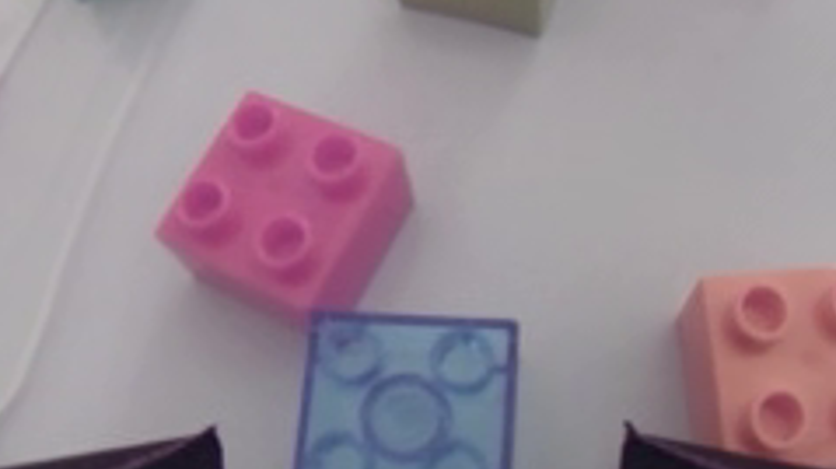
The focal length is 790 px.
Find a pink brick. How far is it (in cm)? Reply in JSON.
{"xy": [292, 204], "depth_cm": 12.7}
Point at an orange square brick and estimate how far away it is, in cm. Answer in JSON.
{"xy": [781, 334], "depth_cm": 10.5}
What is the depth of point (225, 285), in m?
0.14
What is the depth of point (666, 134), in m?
0.14
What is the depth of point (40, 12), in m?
0.18
